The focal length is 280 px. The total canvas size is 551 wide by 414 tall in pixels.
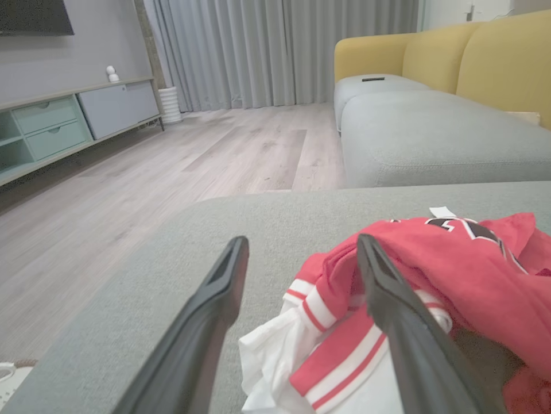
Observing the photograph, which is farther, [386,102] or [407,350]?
[386,102]

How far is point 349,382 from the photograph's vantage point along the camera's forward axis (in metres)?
0.15

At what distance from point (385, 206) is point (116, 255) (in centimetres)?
101.3

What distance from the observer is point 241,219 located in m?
0.42

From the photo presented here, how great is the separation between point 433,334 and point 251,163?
174.8cm

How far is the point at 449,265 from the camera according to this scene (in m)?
0.15

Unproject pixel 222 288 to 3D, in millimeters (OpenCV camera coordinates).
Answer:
(-14, 23, 78)

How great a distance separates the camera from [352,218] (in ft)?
1.20

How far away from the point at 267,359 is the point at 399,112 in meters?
0.99

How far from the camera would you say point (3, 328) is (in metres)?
0.80

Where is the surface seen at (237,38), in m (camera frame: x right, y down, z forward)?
(-0.445, -1.990, 3.421)

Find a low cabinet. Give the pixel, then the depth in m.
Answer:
(19, 132), 1.598 m

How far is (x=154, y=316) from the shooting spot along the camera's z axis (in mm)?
276

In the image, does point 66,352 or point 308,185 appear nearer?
point 66,352

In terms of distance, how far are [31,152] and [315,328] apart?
6.803 ft

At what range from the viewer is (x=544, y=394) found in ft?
0.45

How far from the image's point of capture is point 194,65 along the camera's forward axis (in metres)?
3.65

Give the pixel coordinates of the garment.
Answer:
[507,275]

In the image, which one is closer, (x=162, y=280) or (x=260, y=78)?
(x=162, y=280)
